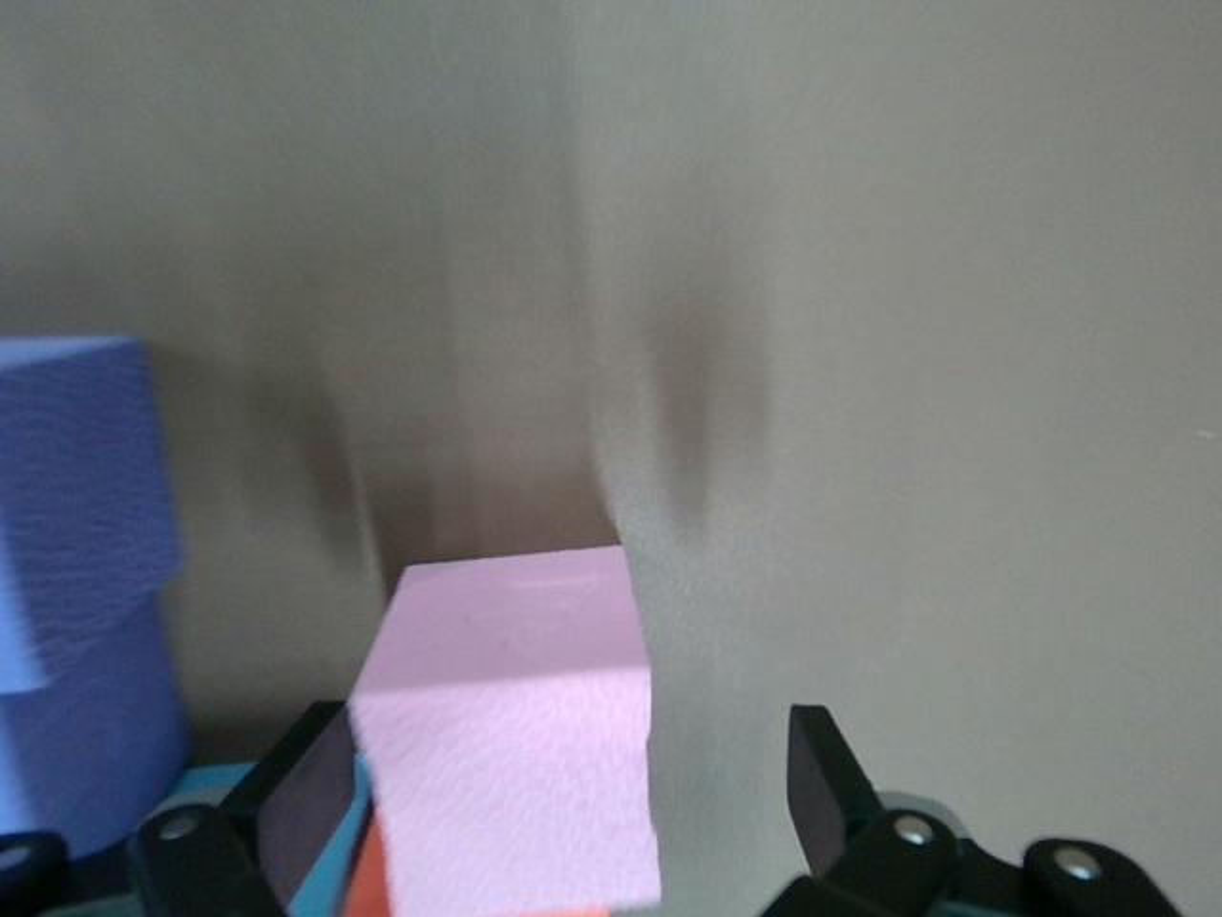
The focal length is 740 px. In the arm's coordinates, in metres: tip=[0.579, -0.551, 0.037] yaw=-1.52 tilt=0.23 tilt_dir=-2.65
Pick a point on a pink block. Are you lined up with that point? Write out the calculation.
Pink block: pixel (503, 692)
Spot straight below the gripper: (570, 746)
Offset right in the image ≈ -0.012 m
Offset up in the image ≈ 0.029 m
Image right, in the arm's axes = (cos(yaw), sin(yaw)) = (cos(-1.52), sin(-1.52)) = (0.051, -0.999)
Image up, in the arm's axes = (-sin(yaw), cos(yaw)) = (0.999, 0.051)
Move = offset right × image right + offset up × image up = -0.012 × (0.051, -0.999) + 0.029 × (0.999, 0.051) = (0.028, 0.013) m
New position = tip + move = (0.579, -0.551) + (0.028, 0.013) = (0.607, -0.538) m
Length of the move = √(0.028² + 0.013²) = 0.031 m
Lined up (within 0.02 m)? 0.031 ≥ 0.02, so no
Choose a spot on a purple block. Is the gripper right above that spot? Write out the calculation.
Purple block: pixel (86, 511)
Spot straight below the gripper: (570, 746)
Offset right in the image ≈ -0.098 m
Offset up in the image ≈ 0.055 m
Image right, in the arm's axes = (cos(yaw), sin(yaw)) = (cos(-1.52), sin(-1.52)) = (0.051, -0.999)
Image up, in the arm's axes = (-sin(yaw), cos(yaw)) = (0.999, 0.051)
Move = offset right × image right + offset up × image up = -0.098 × (0.051, -0.999) + 0.055 × (0.999, 0.051) = (0.050, 0.101) m
New position = tip + move = (0.579, -0.551) + (0.050, 0.101) = (0.629, -0.450) m
Length of the move = √(0.050² + 0.101²) = 0.113 m
Lined up (within 0.02 m)? 0.113 ≥ 0.02, so no
